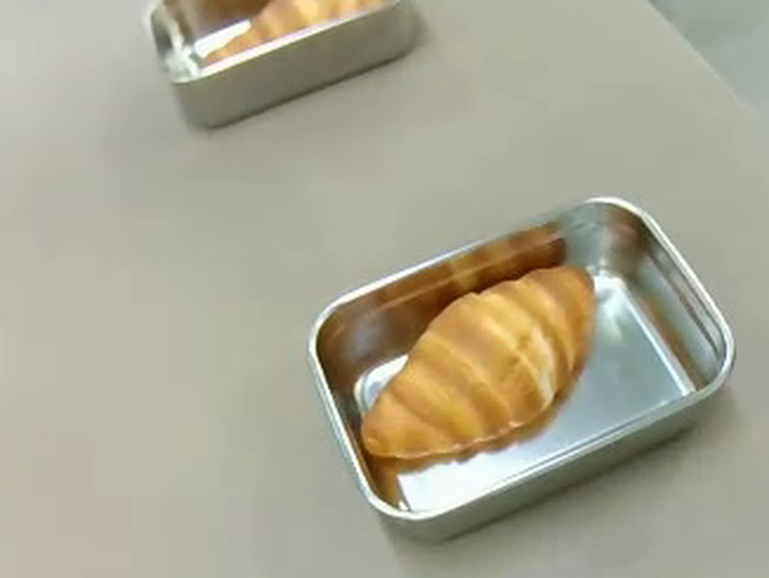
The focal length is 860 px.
A hand reaching in from which edge of the photo is less likely to knock the tray located at (661, 345), left or right?
1. right
2. left

2. left

Pulling the tray located at (661, 345) toward the side edge of the photo it's farthest from: right or left?
1. left
2. right

1. left

